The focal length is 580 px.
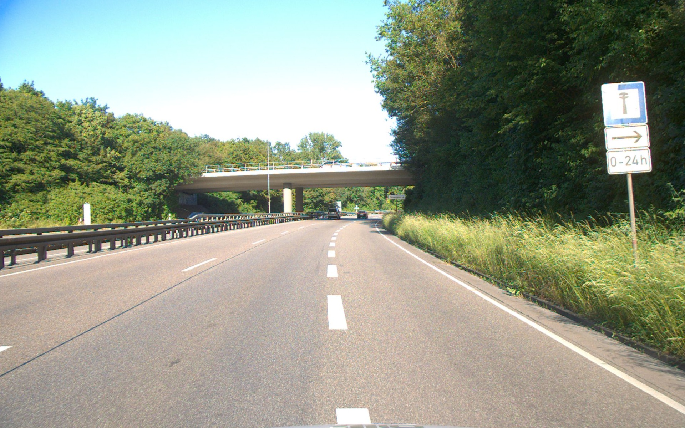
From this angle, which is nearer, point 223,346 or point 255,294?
point 223,346

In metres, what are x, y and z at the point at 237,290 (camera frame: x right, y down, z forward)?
(-2.10, 1.44, 10.91)

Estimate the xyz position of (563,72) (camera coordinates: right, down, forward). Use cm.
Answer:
(648, -398, 1737)

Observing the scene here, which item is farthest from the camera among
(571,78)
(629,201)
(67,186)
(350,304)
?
(67,186)

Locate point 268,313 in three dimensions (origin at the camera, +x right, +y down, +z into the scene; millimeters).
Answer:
(-1190, 1463, 8605)

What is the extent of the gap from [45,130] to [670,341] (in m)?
71.4

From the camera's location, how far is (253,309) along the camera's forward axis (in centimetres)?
892

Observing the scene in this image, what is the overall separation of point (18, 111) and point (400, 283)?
66.9 meters

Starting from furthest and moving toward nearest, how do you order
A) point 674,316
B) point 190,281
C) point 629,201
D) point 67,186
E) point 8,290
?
1. point 67,186
2. point 629,201
3. point 190,281
4. point 8,290
5. point 674,316

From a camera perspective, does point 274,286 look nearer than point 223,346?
No

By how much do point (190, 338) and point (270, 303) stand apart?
266cm

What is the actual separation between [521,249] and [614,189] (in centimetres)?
442

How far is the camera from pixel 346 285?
466 inches

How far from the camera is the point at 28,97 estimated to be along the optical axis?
7694cm

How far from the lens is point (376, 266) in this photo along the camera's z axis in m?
16.0

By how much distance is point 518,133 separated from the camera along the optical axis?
798 inches

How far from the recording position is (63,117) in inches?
2685

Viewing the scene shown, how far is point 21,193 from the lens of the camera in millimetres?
67179

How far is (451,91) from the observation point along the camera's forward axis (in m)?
25.6

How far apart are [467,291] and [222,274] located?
230 inches

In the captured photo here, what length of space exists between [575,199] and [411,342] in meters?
12.4

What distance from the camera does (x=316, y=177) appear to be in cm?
7915
